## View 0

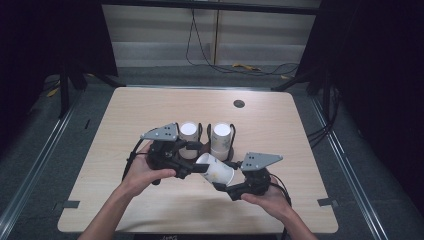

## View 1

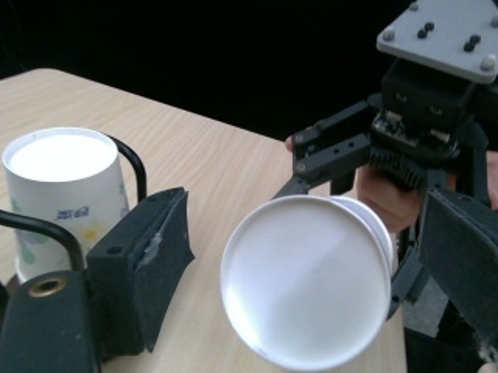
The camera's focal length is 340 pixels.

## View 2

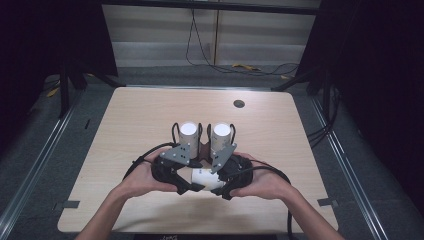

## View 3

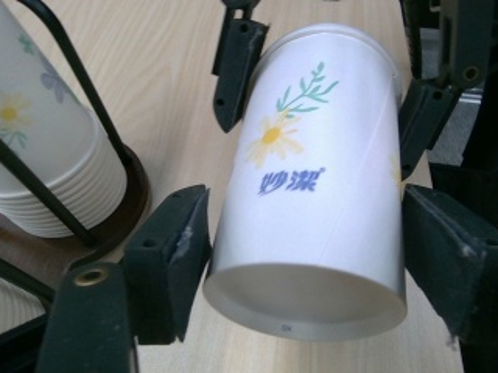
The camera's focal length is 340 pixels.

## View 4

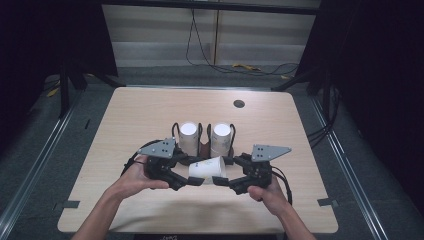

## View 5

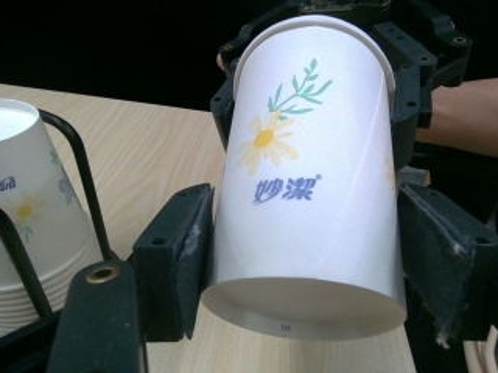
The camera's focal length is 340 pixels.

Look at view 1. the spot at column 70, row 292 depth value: 0.063 m.
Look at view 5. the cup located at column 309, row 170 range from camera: 0.071 m.
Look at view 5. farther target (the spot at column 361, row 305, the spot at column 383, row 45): The spot at column 383, row 45.
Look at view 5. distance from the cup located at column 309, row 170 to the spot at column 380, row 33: 0.118 m.
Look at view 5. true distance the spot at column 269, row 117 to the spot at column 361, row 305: 0.048 m.
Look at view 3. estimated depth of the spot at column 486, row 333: 0.067 m.
